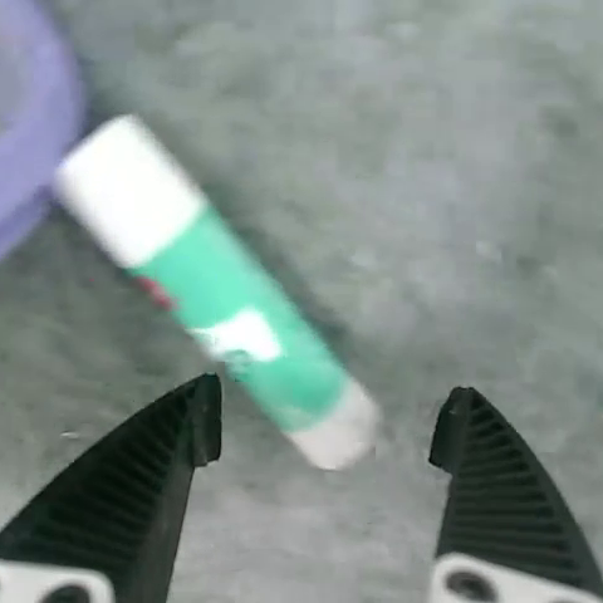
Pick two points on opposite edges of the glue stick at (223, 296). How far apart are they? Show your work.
True span ~ 2.0 cm
Endpoints: (185, 329), (261, 265)
Span in pixels = sqrt((261 - 185)**2 + (329 - 265)**2) = 99 px
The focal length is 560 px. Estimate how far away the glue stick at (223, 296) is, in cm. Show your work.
Depth = focal length * true span / span in pixels = 560 * 2.0 / 99 = 11.3 cm
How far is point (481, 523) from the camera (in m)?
0.088
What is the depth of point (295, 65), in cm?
11.1
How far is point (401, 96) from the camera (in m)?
0.114
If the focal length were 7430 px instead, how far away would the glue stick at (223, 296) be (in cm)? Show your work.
Depth = focal length * true span / span in pixels = 7430 * 2.0 / 99 = 150.1 cm
